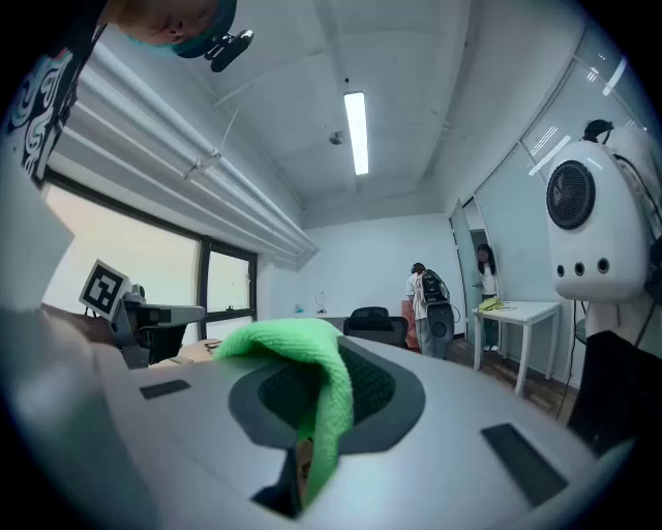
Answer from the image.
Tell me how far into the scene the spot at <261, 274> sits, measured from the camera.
About 229 cm.

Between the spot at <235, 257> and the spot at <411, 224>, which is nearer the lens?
The spot at <235, 257>.

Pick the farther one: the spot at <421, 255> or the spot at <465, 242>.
The spot at <421, 255>.

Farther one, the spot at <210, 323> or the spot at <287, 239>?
The spot at <287, 239>.

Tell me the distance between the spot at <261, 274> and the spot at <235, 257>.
About 49 cm.

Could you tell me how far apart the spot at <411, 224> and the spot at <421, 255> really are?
About 65 cm.

